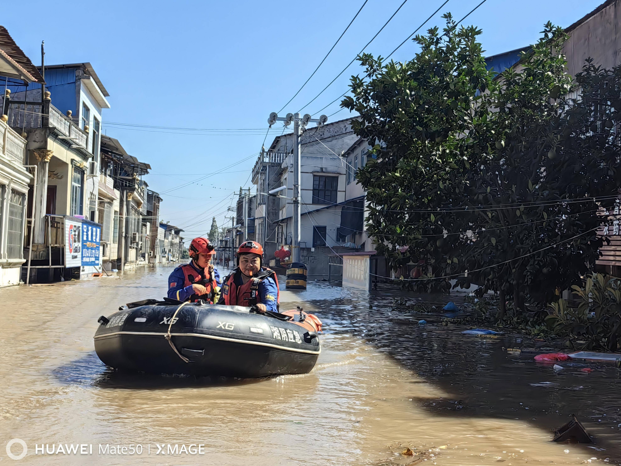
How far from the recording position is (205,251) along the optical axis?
9039 mm

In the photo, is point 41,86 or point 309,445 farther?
point 41,86

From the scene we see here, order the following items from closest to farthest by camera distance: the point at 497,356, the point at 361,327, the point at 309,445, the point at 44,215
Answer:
the point at 309,445, the point at 497,356, the point at 361,327, the point at 44,215

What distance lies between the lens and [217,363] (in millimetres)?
7983

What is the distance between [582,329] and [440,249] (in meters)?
5.32

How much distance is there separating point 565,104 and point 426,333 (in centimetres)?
625

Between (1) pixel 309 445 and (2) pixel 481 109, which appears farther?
(2) pixel 481 109

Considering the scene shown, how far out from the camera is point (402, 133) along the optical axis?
16.6 metres

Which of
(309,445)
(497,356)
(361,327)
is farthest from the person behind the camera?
(361,327)

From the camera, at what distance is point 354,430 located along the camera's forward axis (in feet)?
20.3

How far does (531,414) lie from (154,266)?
232 ft

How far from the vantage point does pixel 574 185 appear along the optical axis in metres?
14.0

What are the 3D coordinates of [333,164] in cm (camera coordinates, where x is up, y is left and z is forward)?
(578, -190, 5178)

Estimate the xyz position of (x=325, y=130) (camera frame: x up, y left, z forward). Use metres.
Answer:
(8.97, -1.34, 53.67)

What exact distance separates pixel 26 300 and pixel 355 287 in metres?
18.0

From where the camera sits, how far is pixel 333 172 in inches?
2029

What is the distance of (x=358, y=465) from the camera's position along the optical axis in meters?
5.09

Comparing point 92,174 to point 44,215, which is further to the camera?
point 92,174

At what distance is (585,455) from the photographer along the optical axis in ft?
17.8

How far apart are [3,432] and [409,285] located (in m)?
16.3

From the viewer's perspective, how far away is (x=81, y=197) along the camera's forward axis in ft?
112

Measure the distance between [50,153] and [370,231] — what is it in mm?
16299

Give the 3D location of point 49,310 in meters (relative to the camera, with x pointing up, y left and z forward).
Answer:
(-2.16, 7.30, 17.17)
